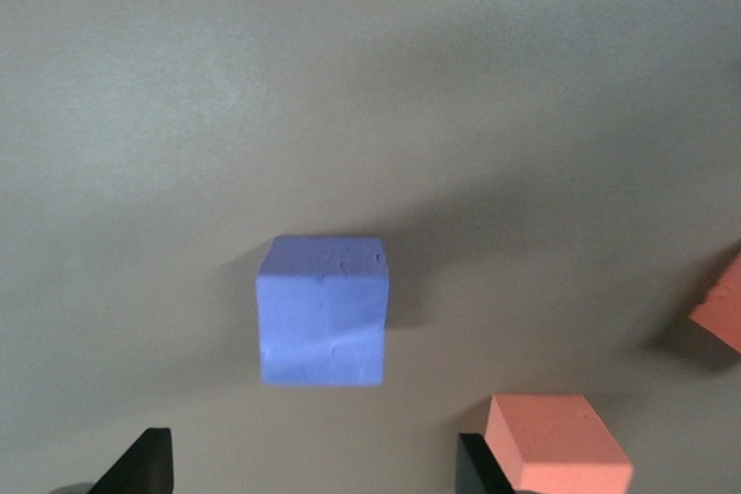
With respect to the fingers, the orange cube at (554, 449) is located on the right.
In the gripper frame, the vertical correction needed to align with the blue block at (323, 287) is 5 centimeters up.
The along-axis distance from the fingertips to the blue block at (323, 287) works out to 6 centimeters.
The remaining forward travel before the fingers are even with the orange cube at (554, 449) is 10 centimeters.
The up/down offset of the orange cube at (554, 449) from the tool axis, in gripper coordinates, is 4 centimeters down.
